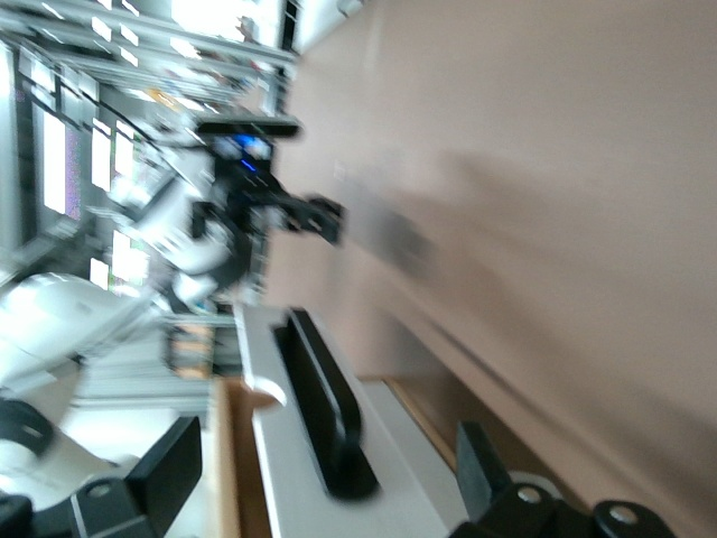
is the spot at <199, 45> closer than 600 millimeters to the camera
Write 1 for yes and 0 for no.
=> 0
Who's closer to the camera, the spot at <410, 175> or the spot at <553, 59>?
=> The spot at <553, 59>
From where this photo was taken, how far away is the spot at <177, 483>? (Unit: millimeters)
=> 130 millimeters
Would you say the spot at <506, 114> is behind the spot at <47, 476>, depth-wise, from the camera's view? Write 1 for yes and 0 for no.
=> 0
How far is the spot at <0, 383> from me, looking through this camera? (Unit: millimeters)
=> 515 millimeters
